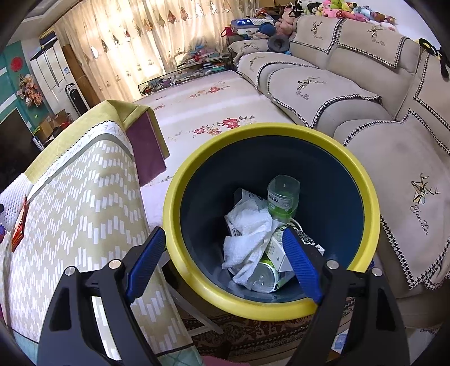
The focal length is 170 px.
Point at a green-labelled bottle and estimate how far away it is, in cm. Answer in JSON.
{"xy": [281, 201], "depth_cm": 25.9}
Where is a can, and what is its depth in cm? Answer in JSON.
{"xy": [267, 279], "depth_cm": 21.7}
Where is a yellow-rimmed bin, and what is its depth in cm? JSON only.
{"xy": [366, 180], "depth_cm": 14.4}
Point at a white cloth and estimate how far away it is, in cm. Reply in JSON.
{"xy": [250, 239], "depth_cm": 23.4}
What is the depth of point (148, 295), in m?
0.116
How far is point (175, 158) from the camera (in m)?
0.974
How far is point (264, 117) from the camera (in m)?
1.079
